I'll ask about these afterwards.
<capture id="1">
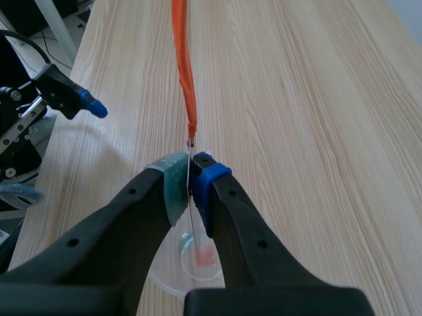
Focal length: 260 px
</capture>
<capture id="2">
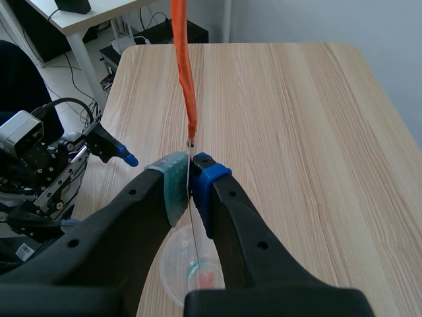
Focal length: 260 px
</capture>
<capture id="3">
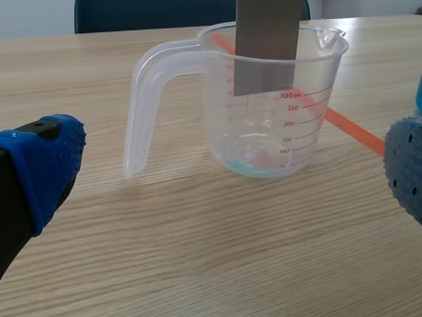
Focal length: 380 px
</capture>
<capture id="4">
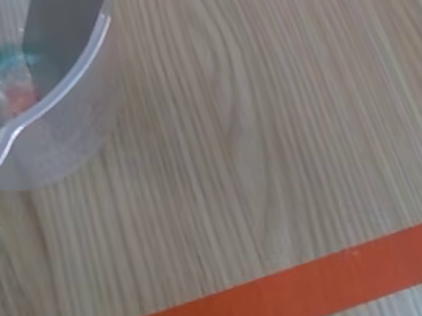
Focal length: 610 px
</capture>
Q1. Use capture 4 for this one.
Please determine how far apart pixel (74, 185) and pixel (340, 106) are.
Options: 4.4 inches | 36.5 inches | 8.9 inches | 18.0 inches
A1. 4.4 inches

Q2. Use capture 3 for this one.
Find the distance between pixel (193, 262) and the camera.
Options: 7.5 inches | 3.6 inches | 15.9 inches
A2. 7.5 inches

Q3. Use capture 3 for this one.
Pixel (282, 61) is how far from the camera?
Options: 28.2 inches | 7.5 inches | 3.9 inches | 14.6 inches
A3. 7.5 inches

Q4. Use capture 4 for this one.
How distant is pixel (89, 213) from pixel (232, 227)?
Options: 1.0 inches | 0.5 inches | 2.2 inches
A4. 2.2 inches

